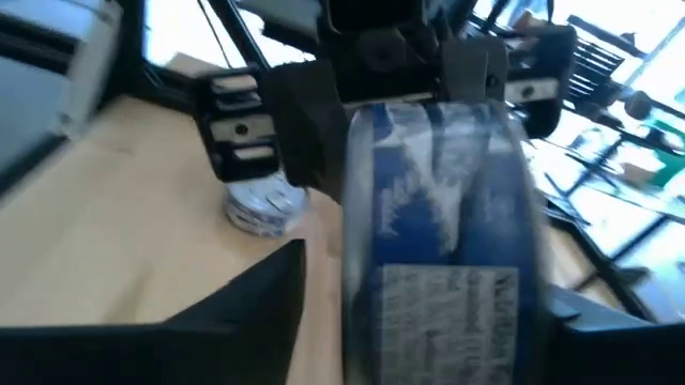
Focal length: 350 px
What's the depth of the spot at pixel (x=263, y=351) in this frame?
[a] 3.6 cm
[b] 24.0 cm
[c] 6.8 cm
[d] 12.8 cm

[c] 6.8 cm

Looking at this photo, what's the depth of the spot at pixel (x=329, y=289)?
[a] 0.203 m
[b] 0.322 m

[b] 0.322 m

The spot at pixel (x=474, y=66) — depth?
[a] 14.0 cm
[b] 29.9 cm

[a] 14.0 cm

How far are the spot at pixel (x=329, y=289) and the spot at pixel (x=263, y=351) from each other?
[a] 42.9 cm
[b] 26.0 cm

[b] 26.0 cm

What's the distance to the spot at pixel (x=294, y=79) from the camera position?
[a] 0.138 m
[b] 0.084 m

[a] 0.138 m

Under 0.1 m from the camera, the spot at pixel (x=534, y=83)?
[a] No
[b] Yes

[a] No

